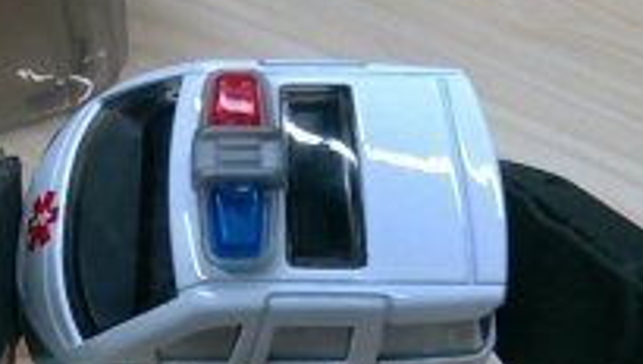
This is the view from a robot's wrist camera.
Input: What depth does the camera see point [371, 327] at?
Output: About 0.080 meters
Input: What depth does the camera see point [64, 280] at?
Output: About 0.078 meters
Input: What depth does the camera see point [202, 36] at?
Output: About 0.242 meters
Input: What depth does the camera see point [136, 230] at?
Output: About 0.080 meters
Input: What depth does the camera see point [148, 158] at?
Output: About 0.083 meters
Input: What depth does the camera see point [566, 14] at?
Output: About 0.266 meters
Input: Determine whether point [61, 331] is located at a distance greater than 0.1 meters from the camera.
Output: No
Input: Kindly provide the distance between point [566, 14] and point [64, 280].
Output: About 0.233 meters
